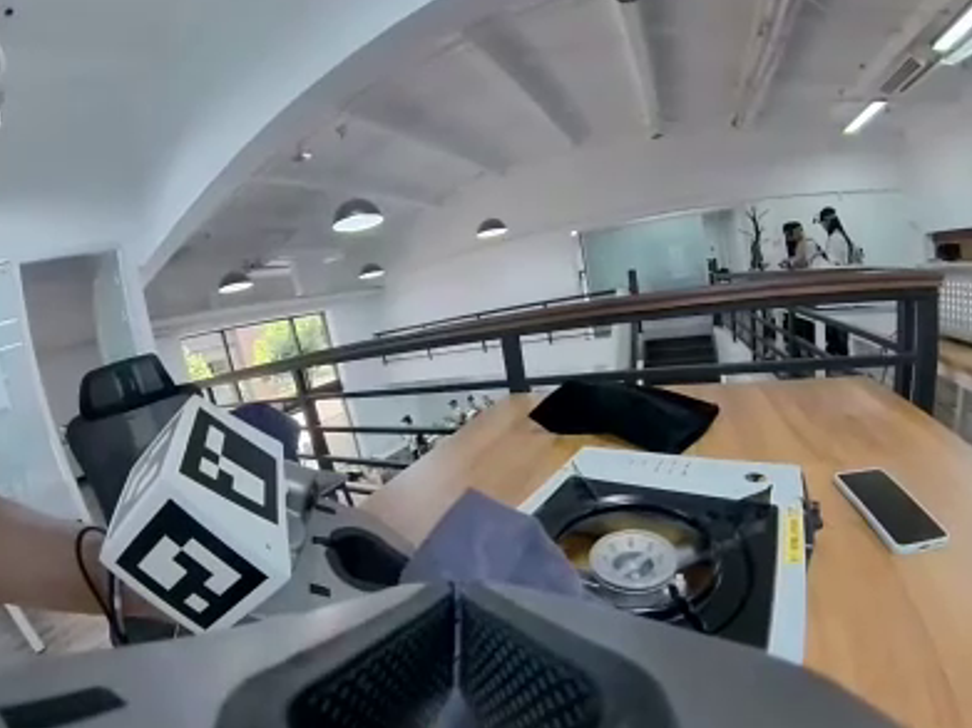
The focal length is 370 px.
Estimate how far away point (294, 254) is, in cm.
568.7
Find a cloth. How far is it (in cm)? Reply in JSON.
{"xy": [660, 421], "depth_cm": 60.0}
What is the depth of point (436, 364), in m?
6.346
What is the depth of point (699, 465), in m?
0.355
